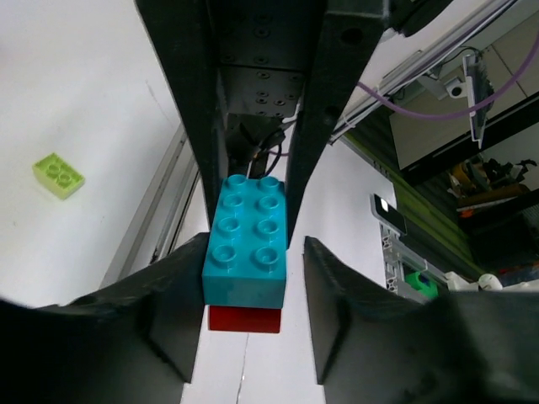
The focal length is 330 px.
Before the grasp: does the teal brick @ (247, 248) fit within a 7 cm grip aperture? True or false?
True
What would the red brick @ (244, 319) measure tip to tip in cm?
3.1 cm
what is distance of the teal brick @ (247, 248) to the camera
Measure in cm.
13.4 cm
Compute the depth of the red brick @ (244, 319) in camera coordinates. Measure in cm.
14.0 cm
